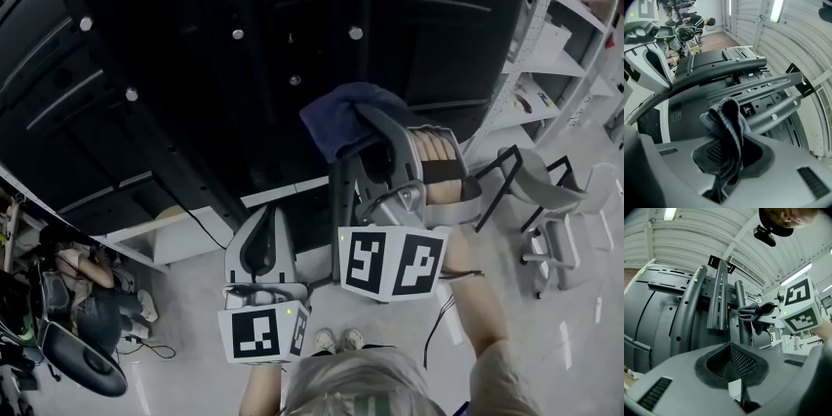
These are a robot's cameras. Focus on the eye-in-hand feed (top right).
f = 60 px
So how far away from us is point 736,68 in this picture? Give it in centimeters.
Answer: 20.4
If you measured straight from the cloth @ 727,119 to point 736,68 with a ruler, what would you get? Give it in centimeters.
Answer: 19.5
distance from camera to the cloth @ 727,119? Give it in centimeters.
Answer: 7.8
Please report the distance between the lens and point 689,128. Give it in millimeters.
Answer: 212
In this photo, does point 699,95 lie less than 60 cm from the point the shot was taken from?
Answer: yes
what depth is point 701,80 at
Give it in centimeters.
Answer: 20.0
